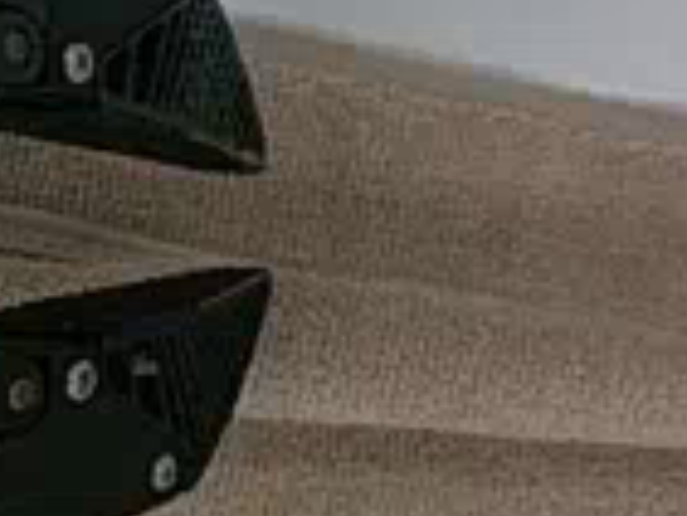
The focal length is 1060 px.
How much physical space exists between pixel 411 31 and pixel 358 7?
0.013m

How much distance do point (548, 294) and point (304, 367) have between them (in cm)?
5.8

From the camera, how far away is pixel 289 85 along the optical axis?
24.4cm

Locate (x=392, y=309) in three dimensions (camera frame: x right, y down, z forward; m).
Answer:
(0.011, 0.011, 0.239)

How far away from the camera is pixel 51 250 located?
0.242m

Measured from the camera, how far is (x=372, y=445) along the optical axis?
24.4 cm

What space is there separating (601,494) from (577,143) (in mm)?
83

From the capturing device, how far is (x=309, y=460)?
243 mm

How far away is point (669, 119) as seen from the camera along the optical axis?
0.822 ft

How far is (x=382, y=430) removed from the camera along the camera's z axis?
24.2 cm

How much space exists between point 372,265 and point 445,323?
0.022 meters

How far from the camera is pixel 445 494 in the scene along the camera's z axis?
0.243 meters

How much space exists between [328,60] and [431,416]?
83mm

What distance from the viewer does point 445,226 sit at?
0.808ft

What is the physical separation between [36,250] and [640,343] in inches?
5.17

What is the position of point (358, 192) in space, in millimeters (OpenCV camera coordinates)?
(4, -15, 245)

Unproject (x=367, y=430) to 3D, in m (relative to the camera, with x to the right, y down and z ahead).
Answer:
(0.006, 0.038, 0.243)

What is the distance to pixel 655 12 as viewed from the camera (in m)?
0.253
